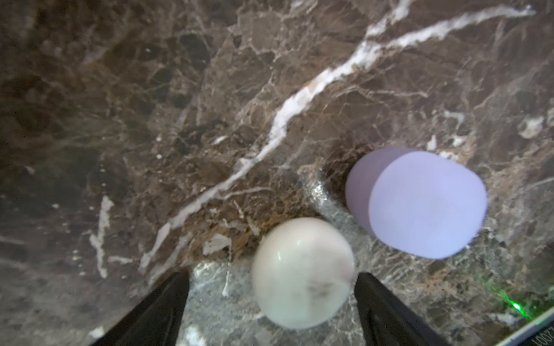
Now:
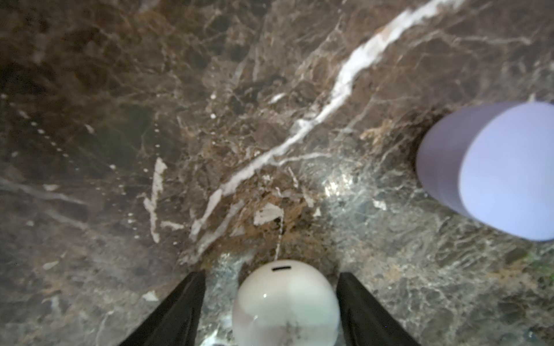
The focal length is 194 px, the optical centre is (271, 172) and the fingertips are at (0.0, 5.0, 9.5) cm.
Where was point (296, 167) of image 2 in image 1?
[240, 200]
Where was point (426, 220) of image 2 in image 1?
[360, 241]
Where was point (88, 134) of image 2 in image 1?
[28, 175]
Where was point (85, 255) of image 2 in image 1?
[24, 296]
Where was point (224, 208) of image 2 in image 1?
[173, 241]
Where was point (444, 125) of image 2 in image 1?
[363, 162]
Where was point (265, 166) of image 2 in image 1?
[211, 200]
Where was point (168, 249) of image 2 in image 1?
[117, 283]
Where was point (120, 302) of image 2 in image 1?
[64, 341]
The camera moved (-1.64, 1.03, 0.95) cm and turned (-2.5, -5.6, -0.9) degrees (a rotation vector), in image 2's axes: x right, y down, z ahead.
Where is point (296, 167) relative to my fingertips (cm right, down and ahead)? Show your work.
Same point in image 1: (240, 200)
Lens distortion: small
With the camera's turn undone = (240, 200) rotated by (2.5, 5.6, 0.9) degrees = (259, 191)
Parallax in x = 259 − 296 = -37 px
Pixels from centre = 259 − 271 = -12 px
Depth = (focal length × move right − pixels from centre × move ahead) ÷ parallax = (194 × (-1.64) − (-12) × 0.95) ÷ (-37) = (-318.16 − (-11.4)) ÷ (-37) = -306.76 ÷ (-37) = 8.3 cm
Right of the camera = (x − centre x) × depth ÷ focal length = (296 − 271) × 8.3 ÷ 194 = 1.1 cm
Down from the camera = (y − centre y) × depth ÷ focal length = (167 − 172) × 8.3 ÷ 194 = -0.2 cm
From the fingertips = (right, down, depth) − fingertips = (1.1, -0.2, 8.3) − (0.0, 5.0, 9.5) = (1.1, -5.2, -1.2) cm
If I closed now, would that point be between the fingertips? no
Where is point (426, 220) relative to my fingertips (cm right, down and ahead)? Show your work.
Same point in image 1: (360, 241)
Lens distortion: small
With the camera's turn undone = (360, 241) rotated by (2.5, 5.6, 0.9) degrees = (381, 236)
Parallax in x = 381 − 426 = -45 px
Pixels from centre = 381 − 271 = 110 px
Depth = (focal length × move right − pixels from centre × move ahead) ÷ parallax = (194 × (-1.64) − 110 × 0.95) ÷ (-45) = (-318.16 − 104.5) ÷ (-45) = -422.66 ÷ (-45) = 9.4 cm
Right of the camera = (x − centre x) × depth ÷ focal length = (426 − 271) × 9.4 ÷ 194 = 7.5 cm
Down from the camera = (y − centre y) × depth ÷ focal length = (220 − 172) × 9.4 ÷ 194 = 2.3 cm
From the fingertips = (right, down, depth) − fingertips = (7.5, 2.3, 9.4) − (0.0, 5.0, 9.5) = (7.5, -2.7, -0.1) cm
If I closed now, would that point be between the fingertips? no
